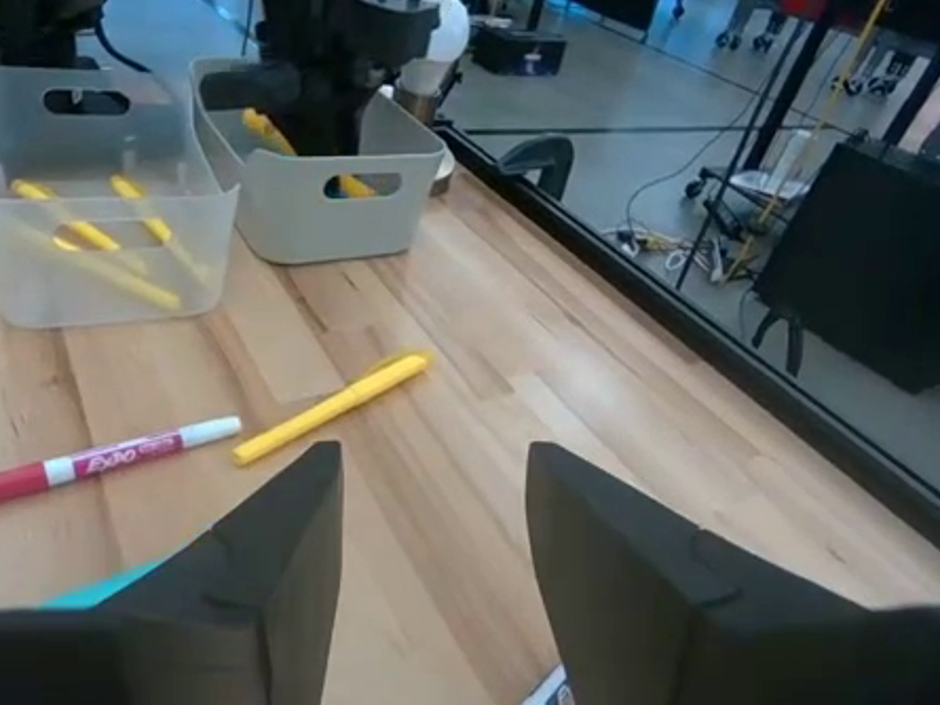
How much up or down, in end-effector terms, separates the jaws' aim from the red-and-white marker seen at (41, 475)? Down by 9.4 cm
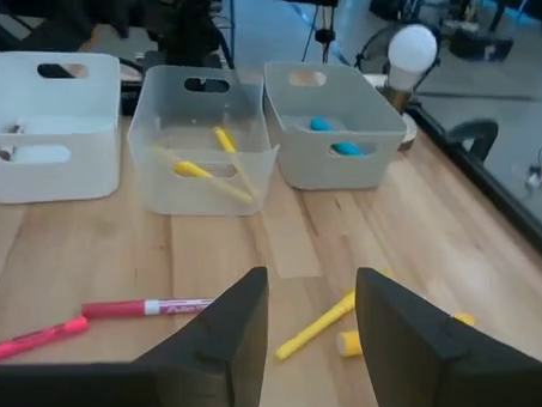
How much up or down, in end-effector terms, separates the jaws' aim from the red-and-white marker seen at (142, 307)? Down by 11.4 cm
